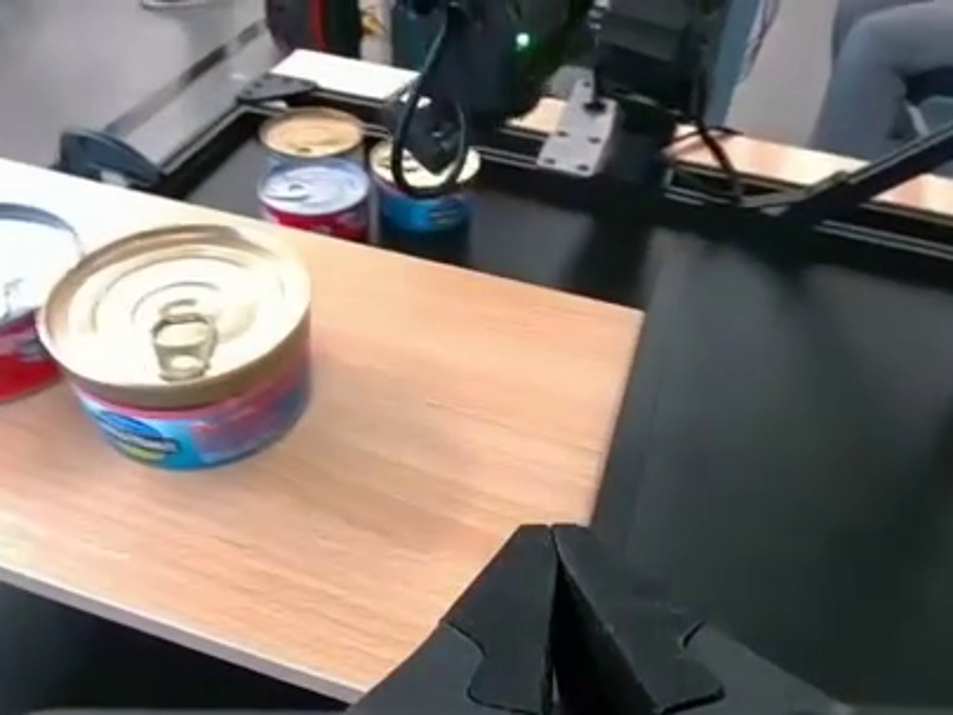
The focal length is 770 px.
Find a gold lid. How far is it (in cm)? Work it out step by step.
Pixel: (177, 306)
Edges: (57, 358), (295, 257)
Span in pixels = √((295 − 57)² + (358 − 257)²) = 259 px
Actual span ≈ 8.4 cm
Depth = focal length × actual span / span in pixels = 770 × 8.4 / 259 = 25.0 cm
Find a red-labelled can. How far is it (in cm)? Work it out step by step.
Pixel: (318, 191)
Edges: (259, 195), (367, 202)
Span in pixels = √((367 − 259)² + (202 − 195)²) = 108 px
Actual span ≈ 8.6 cm
Depth = focal length × actual span / span in pixels = 770 × 8.6 / 108 = 61.3 cm
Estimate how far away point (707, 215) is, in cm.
64.9
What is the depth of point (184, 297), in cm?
26.1
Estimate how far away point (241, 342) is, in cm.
24.8
